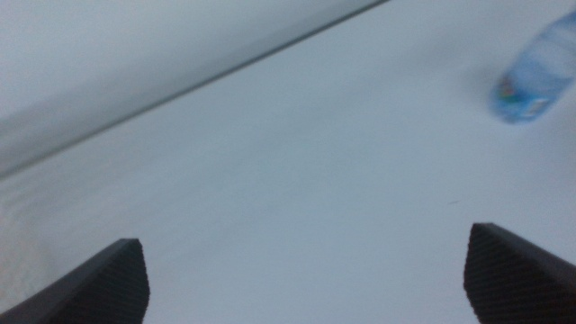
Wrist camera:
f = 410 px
Measure the sideways offset of the bottle at 536,76 from the jaws.
A: 26 centimeters left B: 26 centimeters right
-> B: 26 centimeters right
Range to the bottle at 536,76?
A: 28 centimeters B: 44 centimeters C: 69 centimeters
-> B: 44 centimeters
